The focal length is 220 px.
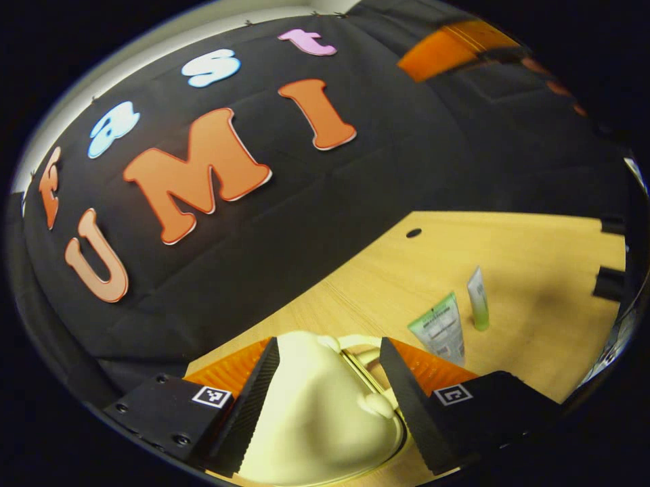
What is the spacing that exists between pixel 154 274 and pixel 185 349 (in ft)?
1.096

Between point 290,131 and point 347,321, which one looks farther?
point 290,131

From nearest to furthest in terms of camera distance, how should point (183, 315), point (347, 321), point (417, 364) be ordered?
1. point (417, 364)
2. point (347, 321)
3. point (183, 315)

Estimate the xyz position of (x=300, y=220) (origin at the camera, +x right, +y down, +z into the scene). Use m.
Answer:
(-0.073, -0.076, 0.632)

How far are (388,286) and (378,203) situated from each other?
0.326 metres

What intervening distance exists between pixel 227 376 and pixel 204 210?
546mm

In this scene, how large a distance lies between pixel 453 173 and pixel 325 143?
0.431 m

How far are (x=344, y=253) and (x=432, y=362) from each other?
61.2cm

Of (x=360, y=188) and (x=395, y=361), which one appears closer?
(x=395, y=361)

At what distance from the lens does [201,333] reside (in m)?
0.586

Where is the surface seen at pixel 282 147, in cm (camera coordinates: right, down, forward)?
(-12.4, -31.9, 57.0)

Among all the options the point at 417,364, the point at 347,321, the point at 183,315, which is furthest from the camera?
the point at 183,315

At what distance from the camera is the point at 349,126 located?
60.4cm

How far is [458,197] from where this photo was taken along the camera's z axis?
0.619 m

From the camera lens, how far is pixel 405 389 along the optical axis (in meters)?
0.077

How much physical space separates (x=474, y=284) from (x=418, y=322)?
102 mm

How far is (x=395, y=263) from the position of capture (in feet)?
1.835

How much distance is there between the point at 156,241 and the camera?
0.481m

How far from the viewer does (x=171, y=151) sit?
0.443 m

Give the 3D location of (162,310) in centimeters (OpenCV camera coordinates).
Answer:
(-53.2, 24.4, 52.6)

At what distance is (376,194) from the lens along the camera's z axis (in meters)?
0.671

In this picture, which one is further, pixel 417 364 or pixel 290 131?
pixel 290 131

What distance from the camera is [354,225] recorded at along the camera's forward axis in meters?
0.697
